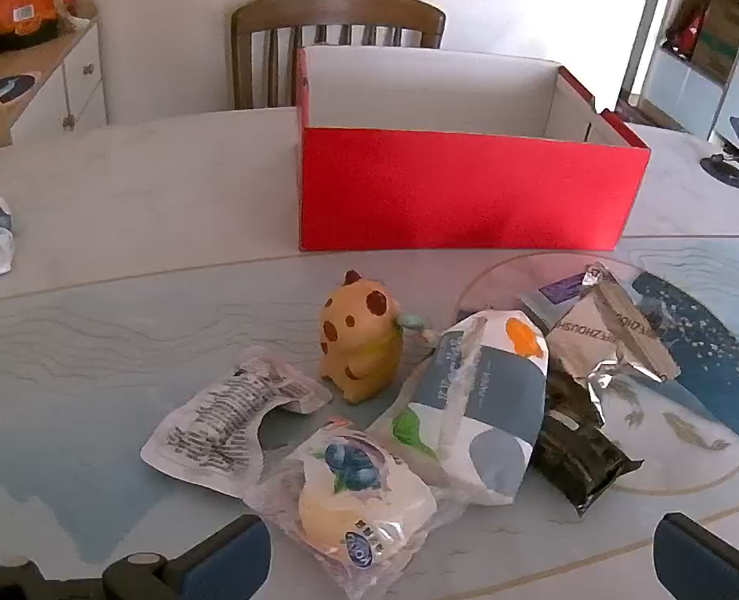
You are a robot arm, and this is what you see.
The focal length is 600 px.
[request] If I'm looking through this camera, how far away is the surface at (72,5) (mm)? Return JSON.
[reply] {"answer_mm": 998}
[request] I need to know which of the surface at (162,82) and the surface at (33,330) is farther from the camera. Return JSON.
[reply] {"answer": "surface at (162,82)"}
[request] between the surface at (181,90) and the surface at (491,78) which is further from camera
Return JSON.
[reply] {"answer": "surface at (181,90)"}
